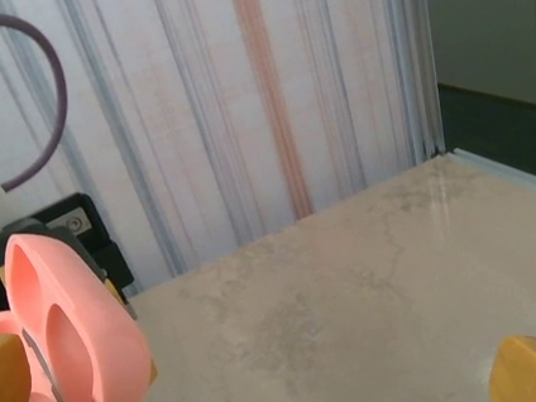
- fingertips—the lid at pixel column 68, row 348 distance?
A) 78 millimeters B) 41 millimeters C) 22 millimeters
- B) 41 millimeters
